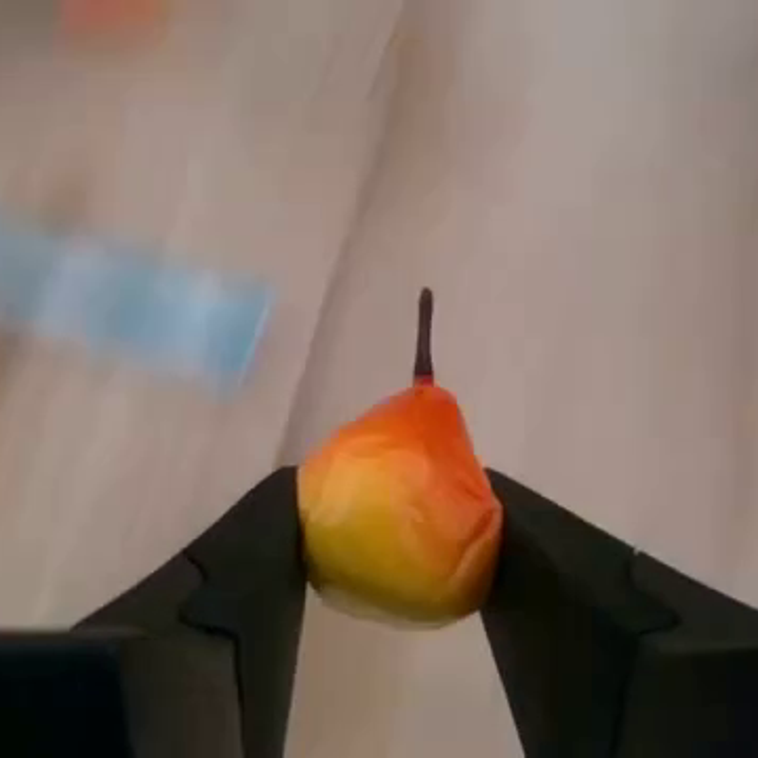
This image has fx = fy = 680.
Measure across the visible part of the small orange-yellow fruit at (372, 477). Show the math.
True span ≈ 2.5 cm
Endpoints: (298, 502), (472, 444)
Apparent span = √((472 − 298)² + (502 − 444)²) = 183 px
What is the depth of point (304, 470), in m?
0.093
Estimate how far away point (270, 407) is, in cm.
18.1
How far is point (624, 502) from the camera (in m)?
0.187
